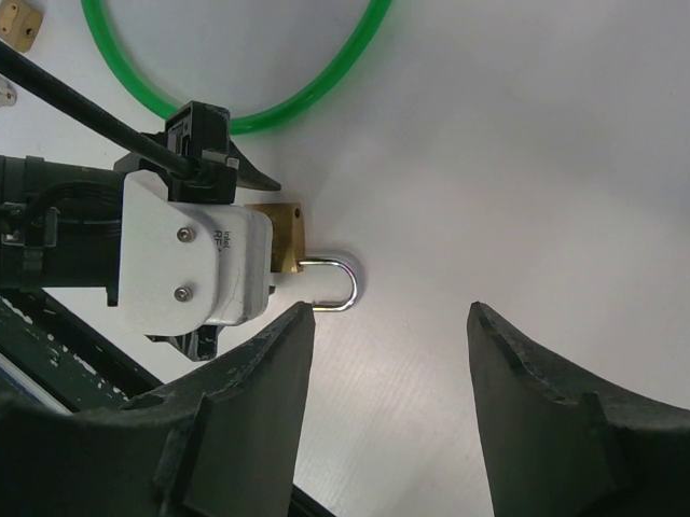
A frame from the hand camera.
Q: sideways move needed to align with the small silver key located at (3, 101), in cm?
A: left by 34cm
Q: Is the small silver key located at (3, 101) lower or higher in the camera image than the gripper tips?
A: higher
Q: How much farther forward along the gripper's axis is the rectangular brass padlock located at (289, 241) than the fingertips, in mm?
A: 124mm
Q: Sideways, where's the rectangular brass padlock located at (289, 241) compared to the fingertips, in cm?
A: left by 7cm
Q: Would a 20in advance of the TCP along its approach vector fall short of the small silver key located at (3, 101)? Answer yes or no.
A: no
